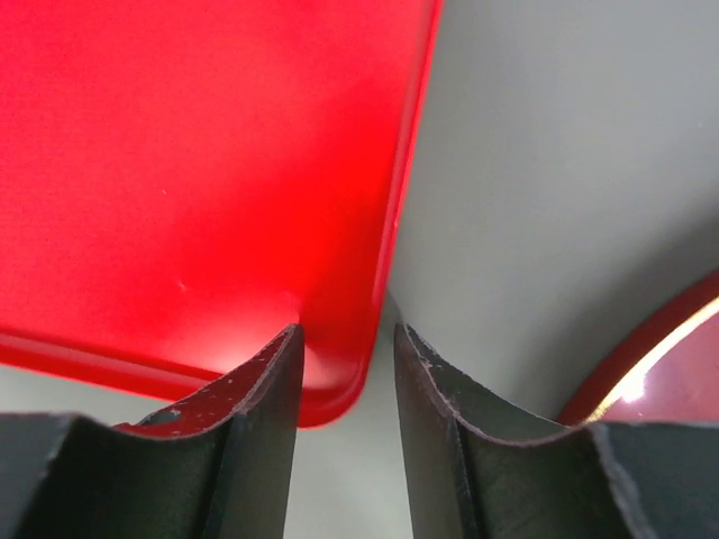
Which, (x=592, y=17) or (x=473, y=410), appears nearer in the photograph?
(x=473, y=410)

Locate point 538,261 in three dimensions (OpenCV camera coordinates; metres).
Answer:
(0.057, -0.004, 0.140)

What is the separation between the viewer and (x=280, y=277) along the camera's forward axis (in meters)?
0.15

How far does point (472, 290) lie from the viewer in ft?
0.47

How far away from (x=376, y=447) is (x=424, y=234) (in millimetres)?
79

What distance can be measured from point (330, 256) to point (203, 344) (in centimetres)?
5.6

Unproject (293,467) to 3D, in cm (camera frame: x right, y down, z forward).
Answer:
(-2.5, 7.3, 16.4)

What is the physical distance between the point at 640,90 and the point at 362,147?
0.08m

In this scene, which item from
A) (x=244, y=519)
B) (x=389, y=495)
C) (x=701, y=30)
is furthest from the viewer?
(x=389, y=495)

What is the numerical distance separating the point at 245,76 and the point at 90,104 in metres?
0.05

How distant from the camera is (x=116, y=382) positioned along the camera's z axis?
0.521ft

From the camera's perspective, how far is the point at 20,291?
155 millimetres

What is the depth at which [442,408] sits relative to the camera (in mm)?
80

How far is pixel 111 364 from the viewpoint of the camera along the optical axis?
0.16 m

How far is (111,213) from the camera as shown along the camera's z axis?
5.73 inches

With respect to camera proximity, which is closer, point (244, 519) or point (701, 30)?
point (244, 519)

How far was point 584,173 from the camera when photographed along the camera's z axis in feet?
0.44
